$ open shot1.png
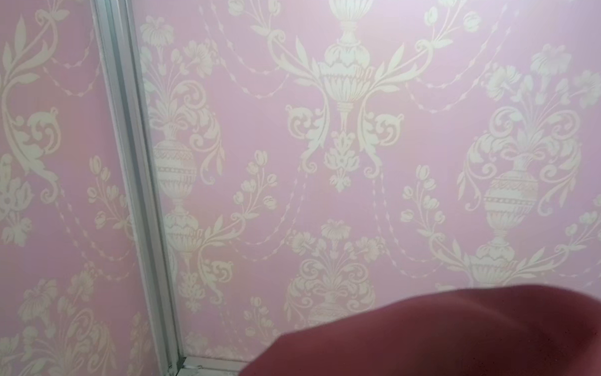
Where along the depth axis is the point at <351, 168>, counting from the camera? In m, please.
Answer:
Looks like 0.538 meters.
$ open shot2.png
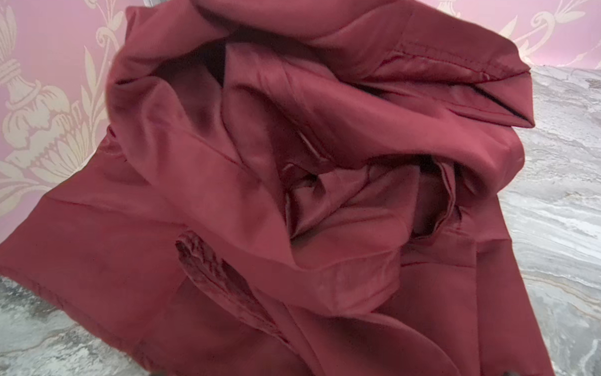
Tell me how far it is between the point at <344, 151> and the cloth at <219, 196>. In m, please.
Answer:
0.061 meters
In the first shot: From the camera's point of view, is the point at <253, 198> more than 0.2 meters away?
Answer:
yes
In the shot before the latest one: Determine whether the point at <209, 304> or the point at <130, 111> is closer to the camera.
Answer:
The point at <130, 111> is nearer.
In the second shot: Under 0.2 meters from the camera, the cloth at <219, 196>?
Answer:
yes
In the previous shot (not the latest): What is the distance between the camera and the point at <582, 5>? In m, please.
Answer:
The point at <582, 5> sits about 0.406 meters away.
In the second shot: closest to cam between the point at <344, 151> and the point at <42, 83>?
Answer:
The closer one is the point at <344, 151>.
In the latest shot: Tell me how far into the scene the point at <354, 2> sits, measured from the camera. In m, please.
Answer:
Depth: 0.125 meters.
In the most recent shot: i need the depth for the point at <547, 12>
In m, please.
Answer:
Around 0.342 meters.
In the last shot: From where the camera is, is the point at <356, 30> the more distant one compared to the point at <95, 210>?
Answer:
no
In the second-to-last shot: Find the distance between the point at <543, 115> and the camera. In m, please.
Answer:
Estimated at 0.459 meters.
